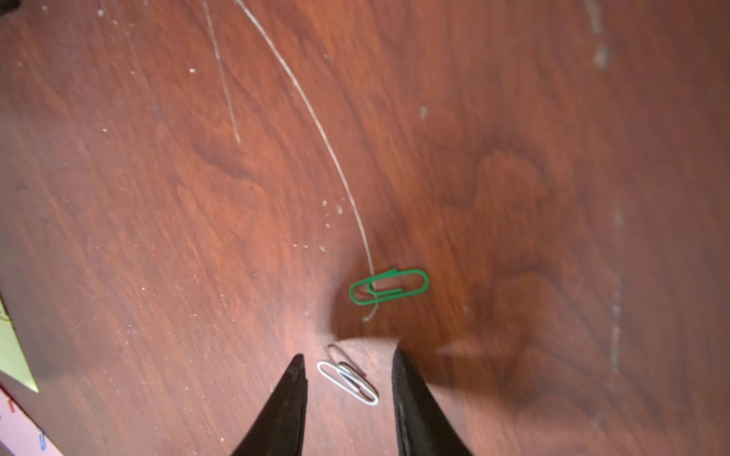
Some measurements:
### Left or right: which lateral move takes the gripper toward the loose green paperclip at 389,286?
right

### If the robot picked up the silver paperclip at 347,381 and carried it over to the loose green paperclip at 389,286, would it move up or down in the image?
up

